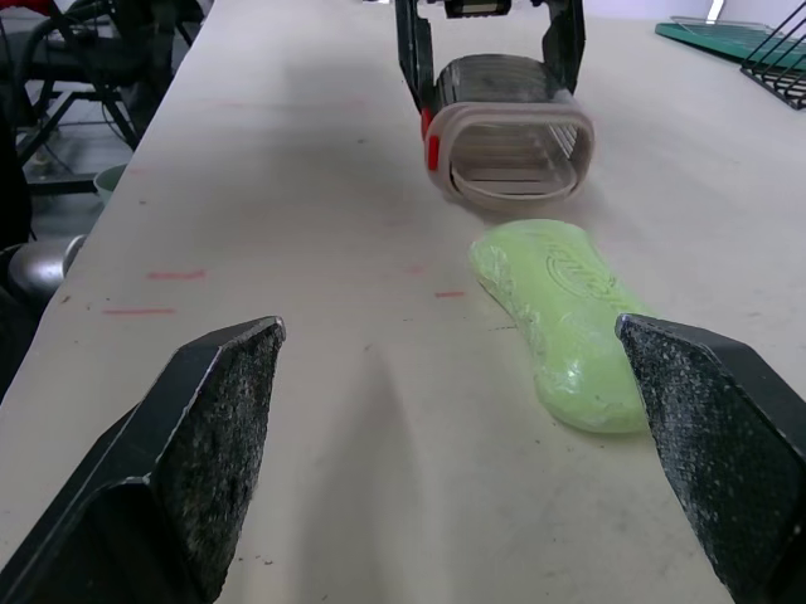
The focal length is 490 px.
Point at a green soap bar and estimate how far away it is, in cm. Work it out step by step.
Location: (542, 267)
Edges: (530, 348), (634, 296)
Size in pixels = √((634 − 530)² + (348 − 296)²) = 116 px
True size ≈ 3.7 cm
Depth = focal length × true size / size in pixels = 490 × 3.7 / 116 = 15.6 cm
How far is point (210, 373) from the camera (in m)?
0.069
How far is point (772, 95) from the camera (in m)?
0.457
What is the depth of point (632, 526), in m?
0.113
